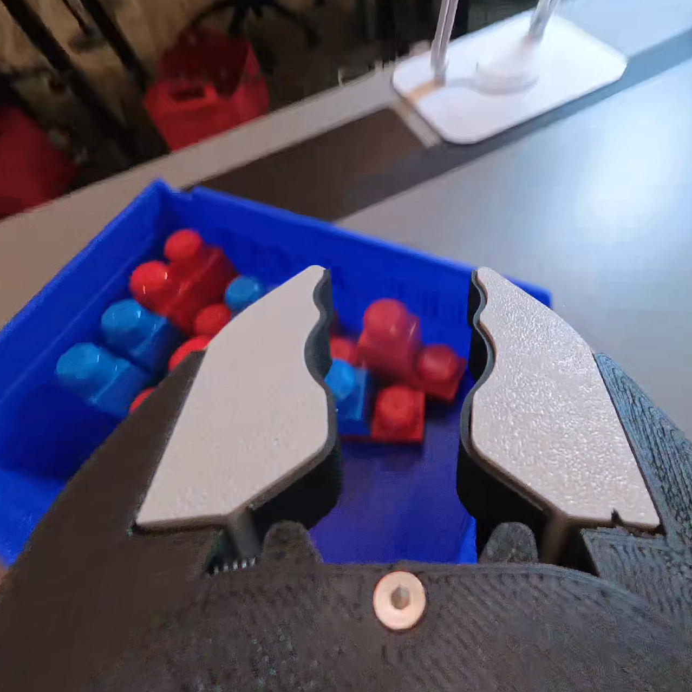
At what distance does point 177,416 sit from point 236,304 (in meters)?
0.210

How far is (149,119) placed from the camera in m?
1.900

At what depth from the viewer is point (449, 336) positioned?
0.286 meters

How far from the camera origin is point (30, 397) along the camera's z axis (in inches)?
11.99

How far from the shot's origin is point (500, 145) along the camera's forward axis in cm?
40.3

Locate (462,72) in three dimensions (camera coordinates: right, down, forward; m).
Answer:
(0.134, -0.316, 0.455)

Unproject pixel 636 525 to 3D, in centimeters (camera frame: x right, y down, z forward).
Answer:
(4.1, 2.5, 6.0)

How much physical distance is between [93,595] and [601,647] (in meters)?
0.059

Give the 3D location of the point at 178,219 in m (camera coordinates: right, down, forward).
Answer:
(-0.124, -0.100, 0.343)

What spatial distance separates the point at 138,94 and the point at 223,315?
218.9 centimetres

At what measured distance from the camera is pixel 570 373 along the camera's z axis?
0.084 m

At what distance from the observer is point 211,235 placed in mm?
340

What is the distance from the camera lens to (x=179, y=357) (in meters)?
0.288

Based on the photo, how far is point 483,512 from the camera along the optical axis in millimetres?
76

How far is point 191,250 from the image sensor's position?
0.318m
